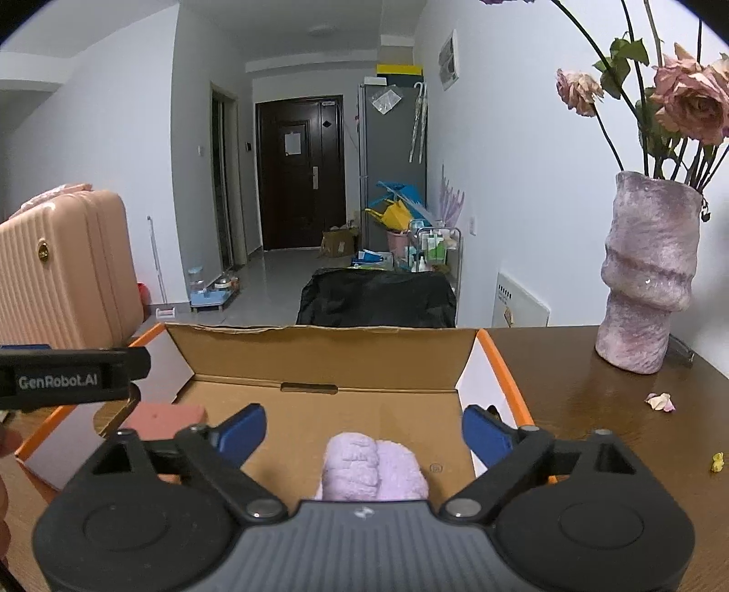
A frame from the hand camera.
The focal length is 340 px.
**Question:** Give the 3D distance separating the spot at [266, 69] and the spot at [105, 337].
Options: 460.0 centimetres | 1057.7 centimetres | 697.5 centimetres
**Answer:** 460.0 centimetres

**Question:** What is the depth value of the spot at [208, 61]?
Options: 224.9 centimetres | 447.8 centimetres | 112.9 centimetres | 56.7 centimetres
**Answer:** 224.9 centimetres

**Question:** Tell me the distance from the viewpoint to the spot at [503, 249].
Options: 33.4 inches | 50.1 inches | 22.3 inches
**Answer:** 50.1 inches

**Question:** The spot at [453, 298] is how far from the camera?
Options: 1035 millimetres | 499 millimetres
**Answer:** 1035 millimetres

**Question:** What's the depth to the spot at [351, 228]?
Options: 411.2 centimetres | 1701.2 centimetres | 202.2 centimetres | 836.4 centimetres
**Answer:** 411.2 centimetres

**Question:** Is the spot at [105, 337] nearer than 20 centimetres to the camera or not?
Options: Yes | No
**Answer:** No

